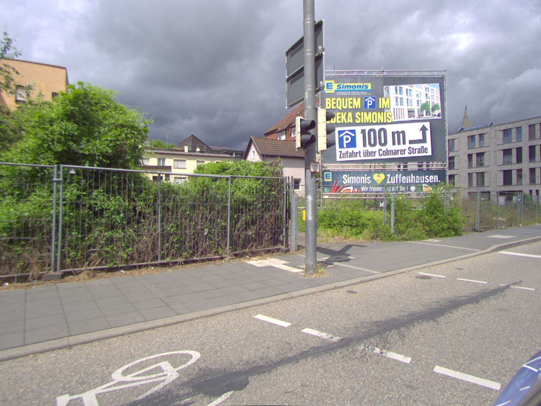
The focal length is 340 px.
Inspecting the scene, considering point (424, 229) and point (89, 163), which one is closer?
point (89, 163)

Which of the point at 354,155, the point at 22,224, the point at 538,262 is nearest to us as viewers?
the point at 22,224

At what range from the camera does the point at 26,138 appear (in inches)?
266

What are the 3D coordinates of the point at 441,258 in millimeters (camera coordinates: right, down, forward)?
(4246, 1340, 8457)

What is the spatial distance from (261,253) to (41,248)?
4.75 meters

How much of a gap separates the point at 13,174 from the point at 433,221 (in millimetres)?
13014

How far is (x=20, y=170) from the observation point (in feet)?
20.4

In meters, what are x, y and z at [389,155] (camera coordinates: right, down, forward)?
(5.69, -2.18, 16.16)

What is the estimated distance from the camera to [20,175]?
21.6ft

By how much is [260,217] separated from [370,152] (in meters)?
9.29

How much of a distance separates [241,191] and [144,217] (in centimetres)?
259

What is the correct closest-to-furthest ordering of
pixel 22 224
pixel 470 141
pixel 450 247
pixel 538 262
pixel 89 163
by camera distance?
1. pixel 22 224
2. pixel 89 163
3. pixel 538 262
4. pixel 450 247
5. pixel 470 141

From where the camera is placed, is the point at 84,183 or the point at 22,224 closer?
the point at 22,224

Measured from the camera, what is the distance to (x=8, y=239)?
5615 millimetres

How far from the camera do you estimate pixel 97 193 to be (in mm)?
6601

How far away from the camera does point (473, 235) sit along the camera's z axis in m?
13.4

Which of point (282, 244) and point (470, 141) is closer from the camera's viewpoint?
point (282, 244)

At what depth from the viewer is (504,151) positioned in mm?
56995

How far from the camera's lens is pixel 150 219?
701 centimetres

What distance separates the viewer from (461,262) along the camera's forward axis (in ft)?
26.8

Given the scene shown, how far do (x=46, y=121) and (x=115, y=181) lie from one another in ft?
5.46

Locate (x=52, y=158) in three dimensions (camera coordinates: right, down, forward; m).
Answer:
(-4.20, -0.82, 6.37)

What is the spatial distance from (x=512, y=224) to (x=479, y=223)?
494cm
